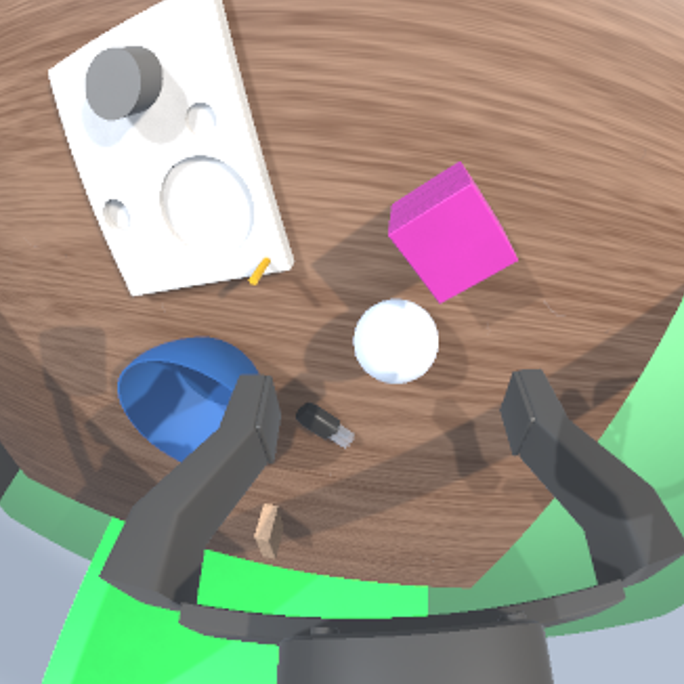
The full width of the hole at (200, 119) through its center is 1.7 centimeters.
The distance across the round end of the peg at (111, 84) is 3.4 centimeters.
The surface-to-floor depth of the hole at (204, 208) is 0.4 centimeters.
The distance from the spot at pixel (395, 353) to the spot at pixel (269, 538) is 26.2 centimeters.
